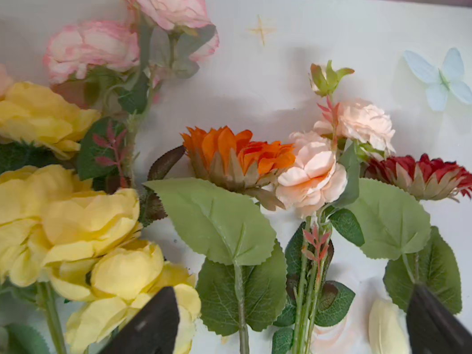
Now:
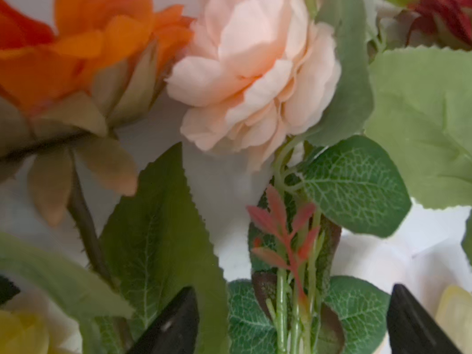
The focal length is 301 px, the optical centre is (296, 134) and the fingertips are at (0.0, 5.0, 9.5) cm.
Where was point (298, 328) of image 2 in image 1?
[310, 300]
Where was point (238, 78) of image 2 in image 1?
[308, 177]
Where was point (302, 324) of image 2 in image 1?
[313, 295]
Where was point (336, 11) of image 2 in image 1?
[348, 163]
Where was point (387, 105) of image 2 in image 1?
[356, 201]
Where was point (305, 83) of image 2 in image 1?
[334, 184]
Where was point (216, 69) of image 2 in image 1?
[303, 173]
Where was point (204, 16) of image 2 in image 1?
[299, 153]
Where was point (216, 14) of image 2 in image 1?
[305, 154]
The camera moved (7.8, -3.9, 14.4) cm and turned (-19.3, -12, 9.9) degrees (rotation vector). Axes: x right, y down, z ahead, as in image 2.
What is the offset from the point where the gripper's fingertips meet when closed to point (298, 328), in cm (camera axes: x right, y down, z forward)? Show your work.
Match in image 1: (310, 300)
Lens distortion: small
Without the rotation = (310, 300) rotated by (19.3, 12, -9.9) degrees = (388, 179)
Parallax in y = 179 − 328 = -149 px
Pixels from centre = 179 − 134 = 45 px
Depth = (focal length × move down − pixels from centre × move ahead) ÷ parallax = (301 × (-3.9) − 45 × 14.4) ÷ (-149) = (-1173.9 − 648) ÷ (-149) = -1821.9 ÷ (-149) = 12.2 cm
Right of the camera ≈ 0.1 cm
Down from the camera ≈ 7.4 cm
Offset = (right, down, depth) − fingertips = (0.1, 7.4, 12.2) − (0.0, 5.0, 9.5) = (0.1, 2.4, 2.7) cm
Between the fingers? no
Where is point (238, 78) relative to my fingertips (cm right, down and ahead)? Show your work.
Match in image 1: (308, 177)
Lens distortion: small
Without the rotation = (308, 177) rotated by (19.3, 12, -9.9) degrees = (372, 66)
Parallax in x = 372 − 238 = 134 px
Pixels from centre = 372 − 296 = 76 px
Depth = (focal length × move right − pixels from centre × move ahead) ÷ parallax = (301 × 7.8 − 76 × 14.4) ÷ 134 = (2347.8 − 1094.4) ÷ 134 = 1253.4 ÷ 134 = 9.4 cm
Right of the camera = (x − centre x) × depth ÷ focal length = (238 − 296) × 9.4 ÷ 301 = -1.8 cm
Down from the camera = (y − centre y) × depth ÷ focal length = (78 − 134) × 9.4 ÷ 301 = -1.7 cm
Offset = (right, down, depth) − fingertips = (-1.8, -1.7, 9.4) − (0.0, 5.0, 9.5) = (-1.8, -6.7, -0.1) cm
Between the fingers? no
